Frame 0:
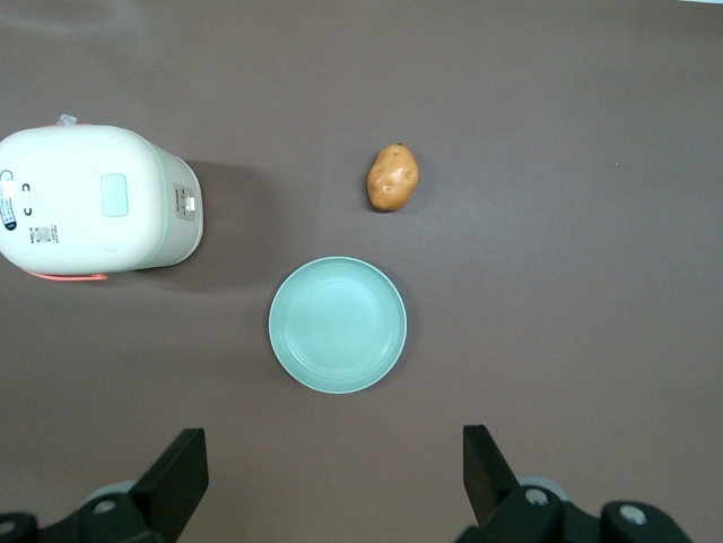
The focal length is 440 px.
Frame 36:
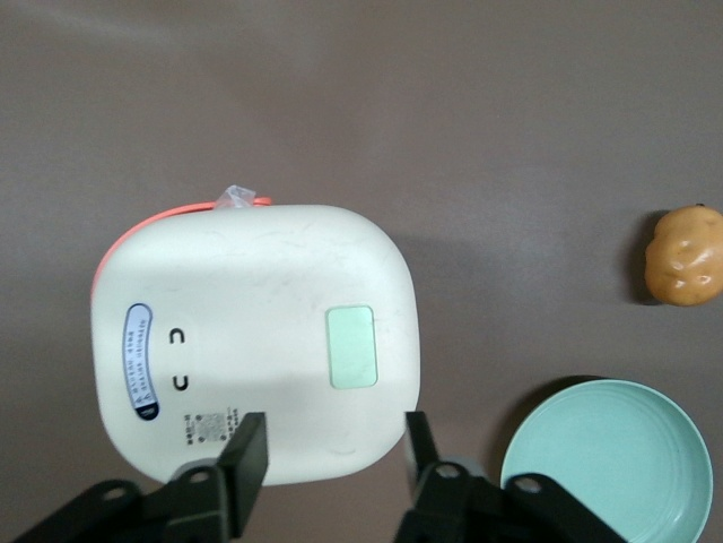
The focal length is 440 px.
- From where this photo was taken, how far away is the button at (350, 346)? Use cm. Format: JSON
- {"answer_cm": 23.7}
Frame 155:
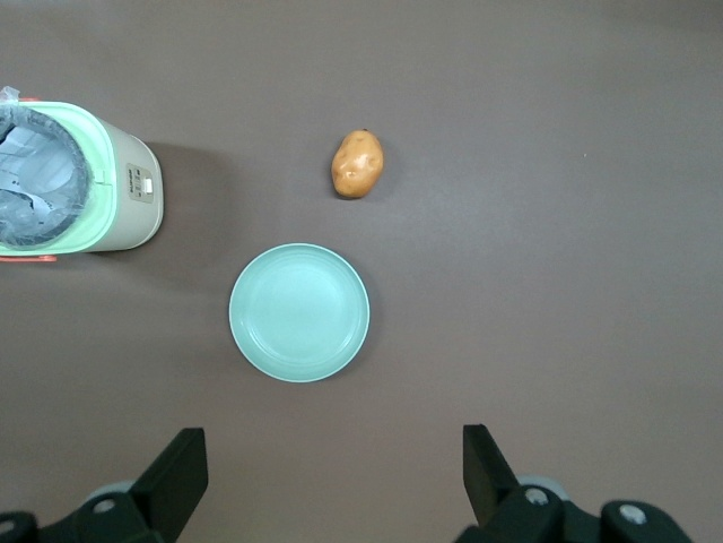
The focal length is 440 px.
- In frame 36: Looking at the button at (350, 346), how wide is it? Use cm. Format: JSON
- {"answer_cm": 2.6}
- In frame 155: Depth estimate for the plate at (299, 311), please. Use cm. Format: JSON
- {"answer_cm": 63.3}
